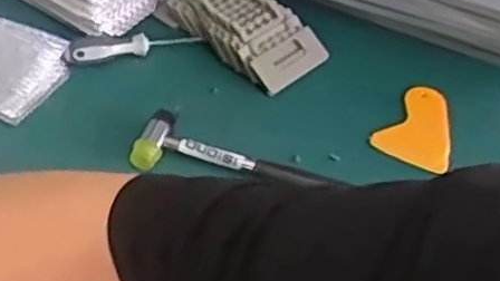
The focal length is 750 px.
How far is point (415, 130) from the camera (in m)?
0.714
